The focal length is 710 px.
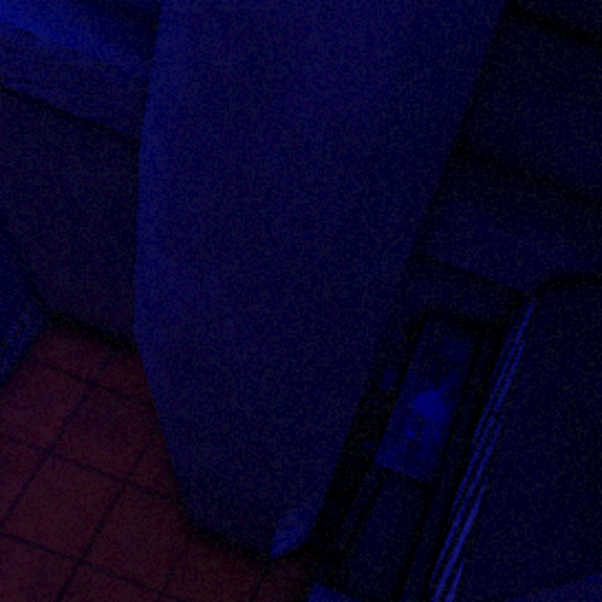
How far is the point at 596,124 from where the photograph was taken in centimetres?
309

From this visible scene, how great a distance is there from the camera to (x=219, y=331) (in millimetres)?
3199

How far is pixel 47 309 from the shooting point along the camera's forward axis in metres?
7.24

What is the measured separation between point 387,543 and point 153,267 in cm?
190

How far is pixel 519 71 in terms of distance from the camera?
3.12 m

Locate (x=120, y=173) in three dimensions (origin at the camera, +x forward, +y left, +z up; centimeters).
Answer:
(467, 106, 79)

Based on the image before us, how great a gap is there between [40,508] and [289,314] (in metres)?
4.25

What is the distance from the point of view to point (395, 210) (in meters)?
2.69

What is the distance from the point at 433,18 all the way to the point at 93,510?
528 cm

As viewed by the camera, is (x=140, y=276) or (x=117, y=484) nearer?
(x=140, y=276)

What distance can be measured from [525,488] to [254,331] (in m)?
1.31

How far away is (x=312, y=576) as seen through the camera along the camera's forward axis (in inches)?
237

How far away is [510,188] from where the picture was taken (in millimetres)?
3213

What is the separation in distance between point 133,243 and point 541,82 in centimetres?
323

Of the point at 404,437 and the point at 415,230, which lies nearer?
the point at 415,230

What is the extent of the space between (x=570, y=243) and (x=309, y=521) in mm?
3264

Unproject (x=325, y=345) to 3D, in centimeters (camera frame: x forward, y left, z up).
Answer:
(308, -13, -19)

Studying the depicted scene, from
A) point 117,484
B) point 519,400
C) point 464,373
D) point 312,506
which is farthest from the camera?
point 117,484

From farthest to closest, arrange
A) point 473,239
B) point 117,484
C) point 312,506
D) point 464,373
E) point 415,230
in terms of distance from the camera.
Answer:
point 117,484
point 312,506
point 464,373
point 473,239
point 415,230

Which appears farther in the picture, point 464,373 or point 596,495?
point 464,373

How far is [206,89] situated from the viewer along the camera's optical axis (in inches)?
103

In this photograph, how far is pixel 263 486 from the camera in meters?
4.33

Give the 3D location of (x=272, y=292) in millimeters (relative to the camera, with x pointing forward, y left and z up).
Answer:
(2941, 93, 34)
